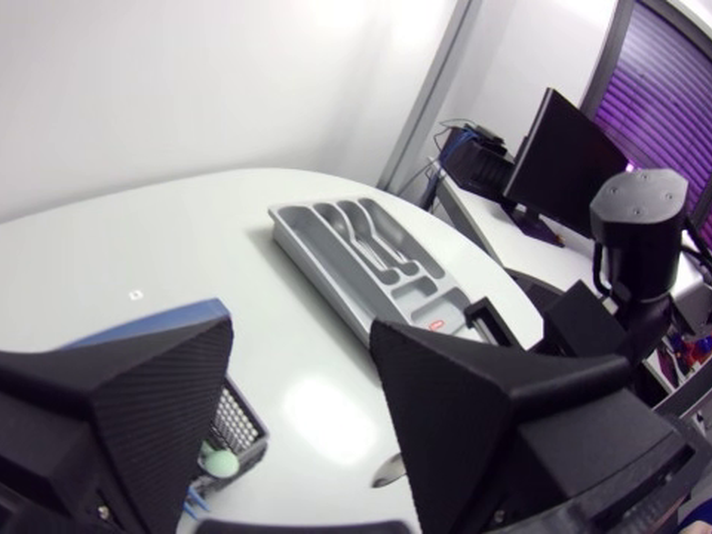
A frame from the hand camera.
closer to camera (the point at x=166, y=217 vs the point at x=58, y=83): the point at x=58, y=83
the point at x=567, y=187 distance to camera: 45 in
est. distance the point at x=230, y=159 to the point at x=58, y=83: 18 in
